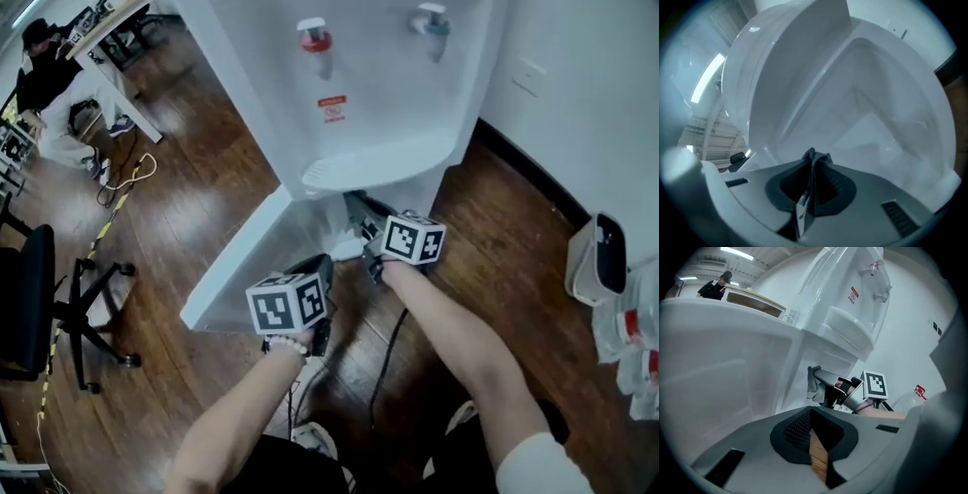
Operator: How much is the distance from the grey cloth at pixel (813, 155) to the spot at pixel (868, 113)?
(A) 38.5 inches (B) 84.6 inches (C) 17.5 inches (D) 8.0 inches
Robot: D
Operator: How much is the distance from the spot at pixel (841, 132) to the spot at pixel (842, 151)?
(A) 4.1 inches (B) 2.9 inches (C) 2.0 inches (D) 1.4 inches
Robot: B
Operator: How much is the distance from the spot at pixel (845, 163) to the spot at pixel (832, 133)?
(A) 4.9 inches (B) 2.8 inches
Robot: A
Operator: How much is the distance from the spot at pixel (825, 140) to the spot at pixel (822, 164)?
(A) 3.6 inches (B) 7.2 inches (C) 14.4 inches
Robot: B
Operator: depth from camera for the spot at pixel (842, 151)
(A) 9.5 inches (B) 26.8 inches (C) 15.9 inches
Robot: A
